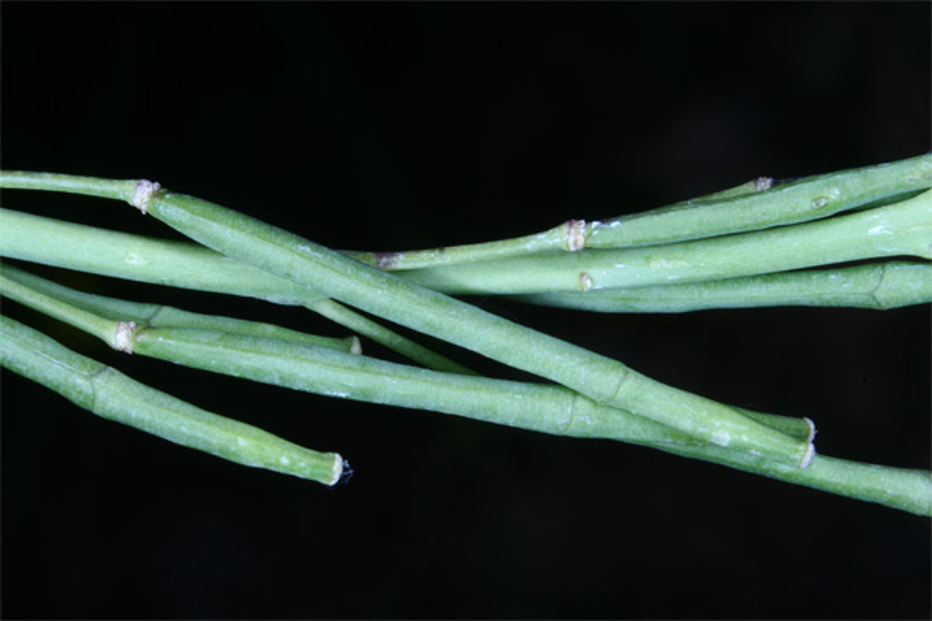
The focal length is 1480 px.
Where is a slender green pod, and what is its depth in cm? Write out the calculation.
Position in the image: (466, 326)
Edges: (140, 201), (811, 457)
Apparent size = √((811 - 140)² + (457 - 201)²) = 718 px
Physical size ≈ 5.0 cm
Depth = focal length × physical size / apparent size = 1480 × 5.0 / 718 = 10.3 cm
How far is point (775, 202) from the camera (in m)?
0.102
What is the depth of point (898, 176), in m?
0.101
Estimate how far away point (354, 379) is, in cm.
10.4
